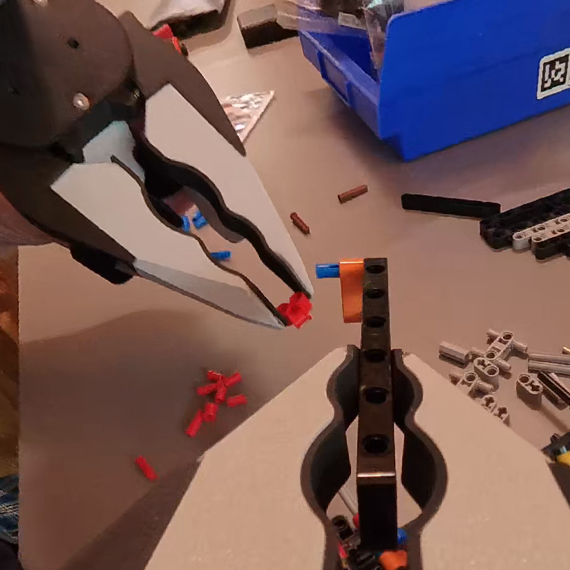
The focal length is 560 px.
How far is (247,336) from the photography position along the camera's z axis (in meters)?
0.351

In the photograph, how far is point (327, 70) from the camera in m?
0.532

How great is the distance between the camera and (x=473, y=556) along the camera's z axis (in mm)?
68

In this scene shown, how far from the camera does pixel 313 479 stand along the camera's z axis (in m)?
0.088

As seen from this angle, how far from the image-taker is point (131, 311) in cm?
40.2

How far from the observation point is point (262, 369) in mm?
326

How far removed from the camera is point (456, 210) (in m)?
0.389

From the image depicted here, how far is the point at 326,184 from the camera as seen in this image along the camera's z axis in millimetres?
464

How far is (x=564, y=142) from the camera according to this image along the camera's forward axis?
0.426 metres
